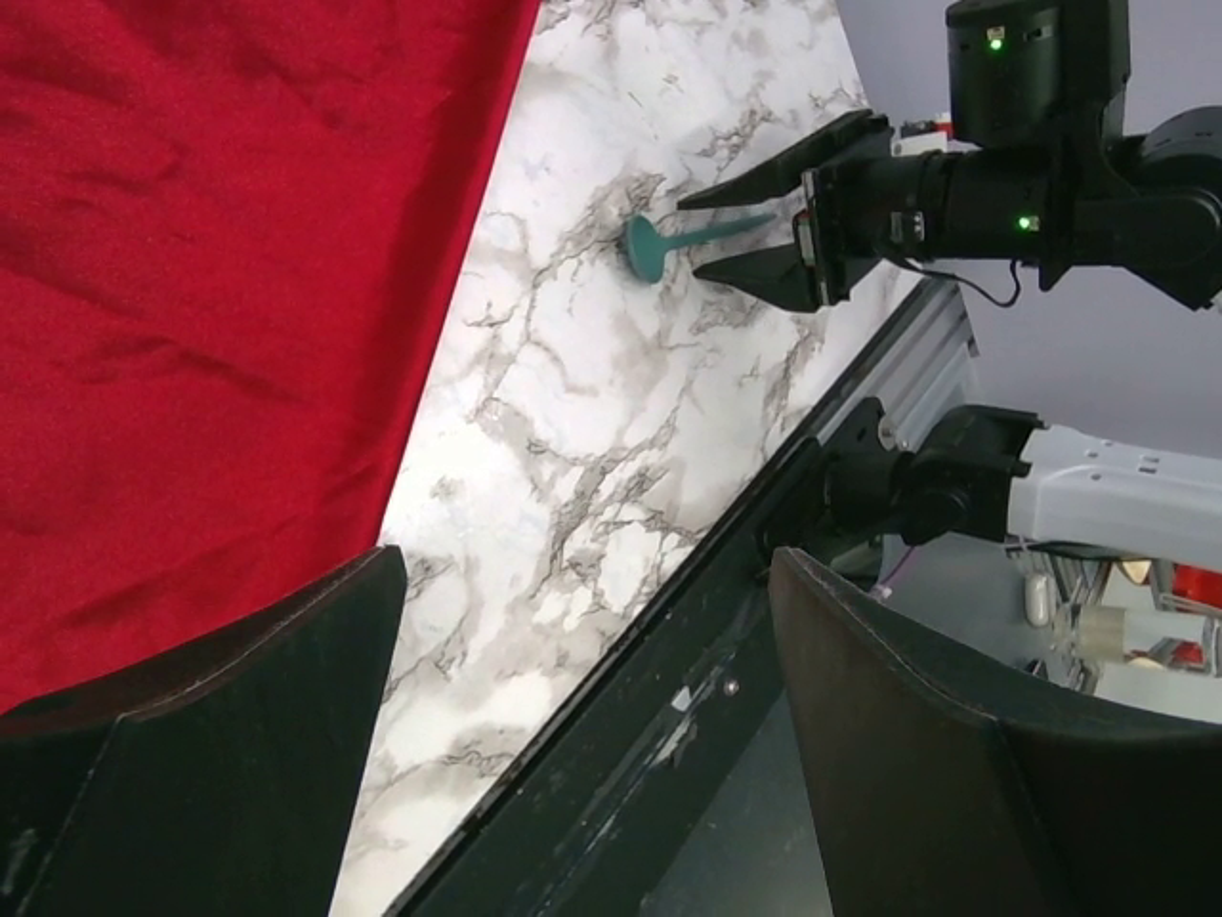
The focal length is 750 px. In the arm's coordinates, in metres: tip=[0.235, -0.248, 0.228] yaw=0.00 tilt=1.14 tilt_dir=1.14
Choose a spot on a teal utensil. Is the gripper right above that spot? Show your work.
Teal utensil: at (646, 247)
Where the gripper would land: (259, 550)
Gap right in the picture: about 0.211 m
Gap up in the picture: about 0.180 m
Picture right, in the arm's axes = (cos(yaw), sin(yaw)) = (cos(0.00), sin(0.00)) = (1.000, 0.000)
Picture up, in the arm's axes = (-sin(yaw), cos(yaw)) = (0.000, 1.000)
Move = gap right * picture right + gap up * picture up = 0.211 * (1.000, 0.000) + 0.180 * (0.000, 1.000) = (0.211, 0.180) m
Goal = tip + move = (0.235, -0.248) + (0.211, 0.180) = (0.446, -0.068) m
Length of the move = sqrt(0.211^2 + 0.180^2) = 0.277 m
Lined up (within 0.02 m)? 0.277 >= 0.02, so no
